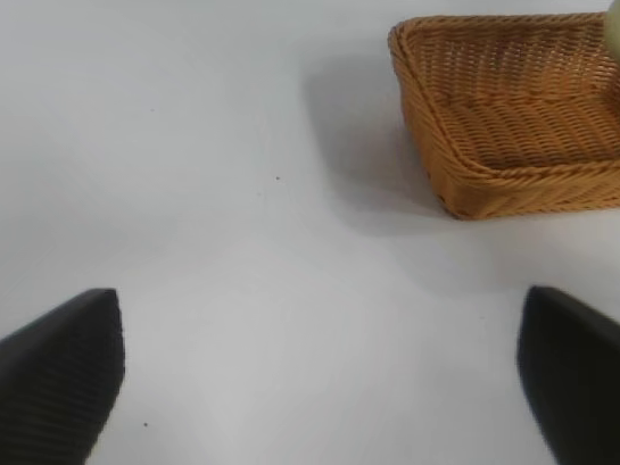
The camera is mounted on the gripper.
### Between point (x=314, y=93) and point (x=211, y=351), what's the distance in cm?
That's roughly 27.4 cm.

### For this image, determine the depth of point (x=118, y=433). In cm, please.
Looks like 36.1 cm.

### Quick one: depth of point (x=211, y=351) in cm?
Somewhere near 39.6 cm.

### Please tell me the depth of point (x=127, y=43) as seen from the camera. In cm, please.
It's roughly 57.0 cm from the lens.

### Estimate how far point (x=118, y=433) lies from point (x=39, y=248) in the physical scene. In cm, please.
About 15.0 cm.

